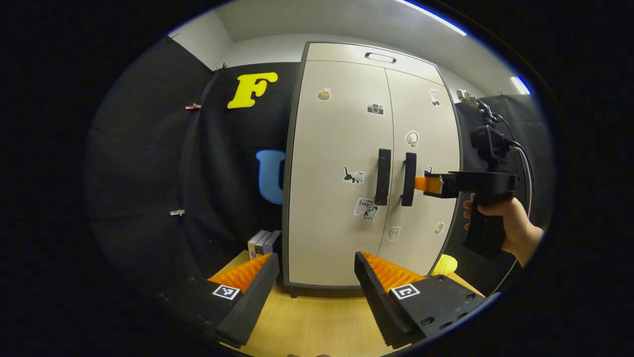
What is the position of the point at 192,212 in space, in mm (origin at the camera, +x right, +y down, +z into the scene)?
(-751, 217, 730)

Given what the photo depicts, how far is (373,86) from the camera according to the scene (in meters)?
0.359

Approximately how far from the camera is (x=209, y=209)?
780mm

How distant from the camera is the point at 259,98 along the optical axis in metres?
0.759

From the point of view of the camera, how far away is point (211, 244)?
2.628 ft

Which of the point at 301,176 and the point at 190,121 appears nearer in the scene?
the point at 301,176

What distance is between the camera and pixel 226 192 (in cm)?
78.6

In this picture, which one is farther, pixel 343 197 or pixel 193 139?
pixel 193 139

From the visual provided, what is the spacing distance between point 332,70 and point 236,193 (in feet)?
2.595

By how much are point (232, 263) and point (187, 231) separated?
1.236ft

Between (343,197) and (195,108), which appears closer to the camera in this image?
(343,197)

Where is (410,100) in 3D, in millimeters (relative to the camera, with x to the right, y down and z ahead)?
(284, -271, 354)

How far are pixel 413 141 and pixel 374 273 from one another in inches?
15.76

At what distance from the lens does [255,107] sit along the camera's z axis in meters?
0.762

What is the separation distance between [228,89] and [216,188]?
28.25 inches

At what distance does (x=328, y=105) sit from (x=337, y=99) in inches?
1.25

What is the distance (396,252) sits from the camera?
0.383m

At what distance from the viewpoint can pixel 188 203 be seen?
2.348ft

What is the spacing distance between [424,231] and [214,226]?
3.435 feet

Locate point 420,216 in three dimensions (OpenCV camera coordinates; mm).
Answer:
(298, 116, 371)

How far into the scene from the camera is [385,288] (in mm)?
73
